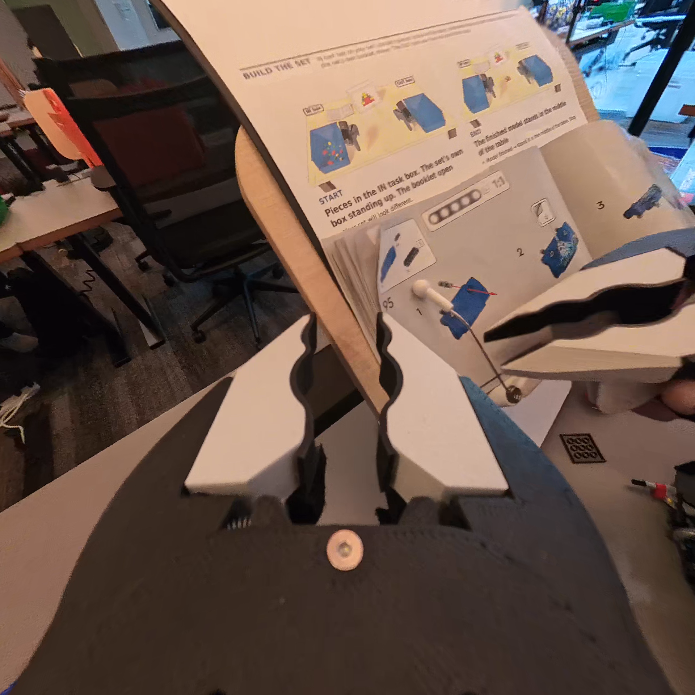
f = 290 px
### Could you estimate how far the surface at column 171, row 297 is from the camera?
The depth is 1.868 m.

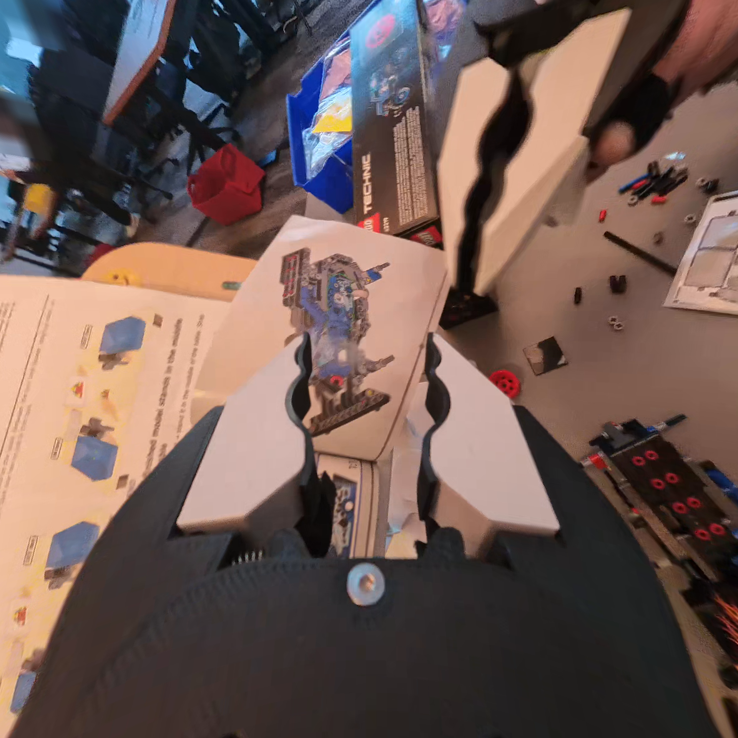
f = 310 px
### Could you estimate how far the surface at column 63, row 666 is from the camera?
The depth is 0.044 m.

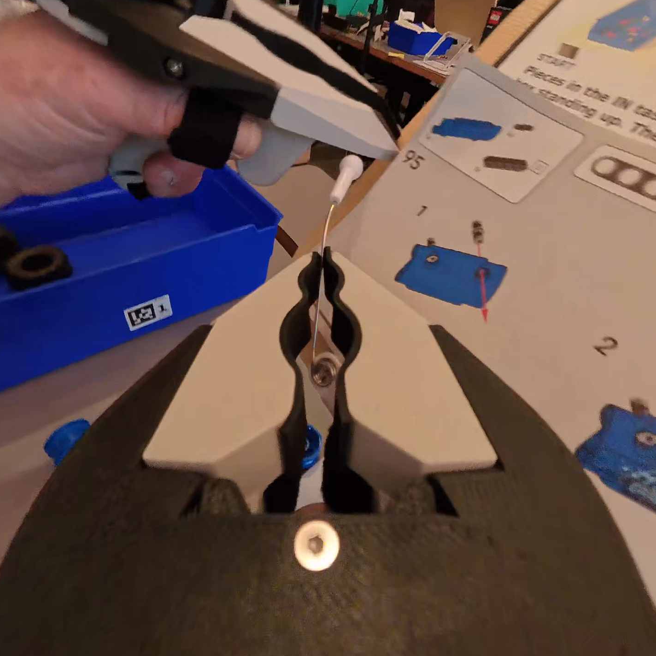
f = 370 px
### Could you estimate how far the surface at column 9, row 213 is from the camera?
The depth is 0.377 m.

